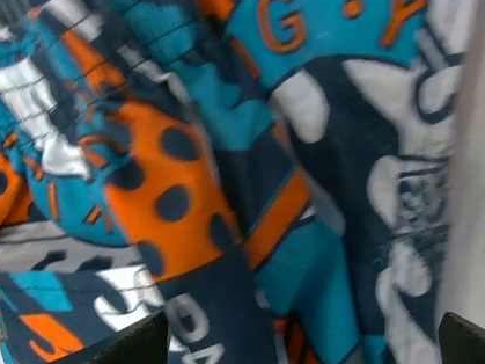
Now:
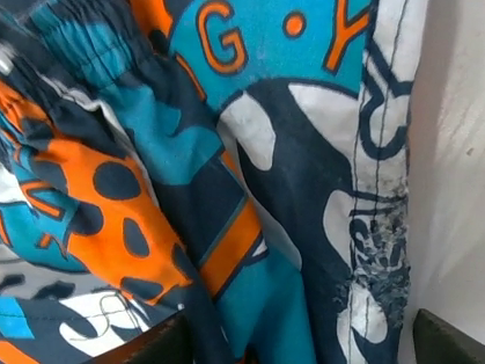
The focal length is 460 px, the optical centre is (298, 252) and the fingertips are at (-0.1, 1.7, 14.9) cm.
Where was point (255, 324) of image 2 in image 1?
[298, 287]
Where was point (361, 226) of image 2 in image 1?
[409, 186]
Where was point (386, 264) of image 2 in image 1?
[430, 221]
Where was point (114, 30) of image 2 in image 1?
[184, 10]
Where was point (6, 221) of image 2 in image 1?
[59, 194]
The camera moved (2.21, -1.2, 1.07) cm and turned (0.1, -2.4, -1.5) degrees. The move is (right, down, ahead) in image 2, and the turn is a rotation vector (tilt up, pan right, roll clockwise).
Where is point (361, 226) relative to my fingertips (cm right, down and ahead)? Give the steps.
Same point in image 1: (409, 186)
Lens distortion: small
Corrected for the turn = (409, 186) rotated by (-0.1, 2.4, 1.5) degrees = (431, 189)
Parallax in x = 431 - 361 = 70 px
Pixels from centre = 431 - 298 = 133 px
Depth = (focal length × move right - pixels from centre × move ahead) / parallax = (460 × 2.21 - 133 × 1.07) / 70 = (1016.6 - 142.31) / 70 = 874.29 / 70 = 12.5 cm
Right of the camera = (x - centre x) × depth / focal length = (361 - 298) × 12.5 / 460 = 1.7 cm
Down from the camera = (y - centre y) × depth / focal length = (226 - 252) × 12.5 / 460 = -0.7 cm
From the fingertips = (right, down, depth) - fingertips = (1.7, -0.7, 12.5) - (-0.1, 1.7, 14.9) = (1.8, -2.4, -2.4) cm
If I closed now, would that point be between the fingertips? no
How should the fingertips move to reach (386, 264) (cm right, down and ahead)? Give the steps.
Same point in image 1: (430, 221)
Lens distortion: small
Corrected for the turn = (430, 221) rotated by (-0.1, 2.4, 1.5) degrees = (452, 225)
Parallax in x = 452 - 386 = 66 px
Pixels from centre = 452 - 298 = 154 px
Depth = (focal length × move right - pixels from centre × move ahead) / parallax = (460 × 2.21 - 154 × 1.07) / 66 = (1016.6 - 164.78) / 66 = 851.82 / 66 = 12.9 cm
Right of the camera = (x - centre x) × depth / focal length = (386 - 298) × 12.9 / 460 = 2.5 cm
Down from the camera = (y - centre y) × depth / focal length = (264 - 252) × 12.9 / 460 = 0.3 cm
From the fingertips = (right, down, depth) - fingertips = (2.5, 0.3, 12.9) - (-0.1, 1.7, 14.9) = (2.6, -1.4, -2.0) cm
If I closed now, would that point be between the fingertips? no
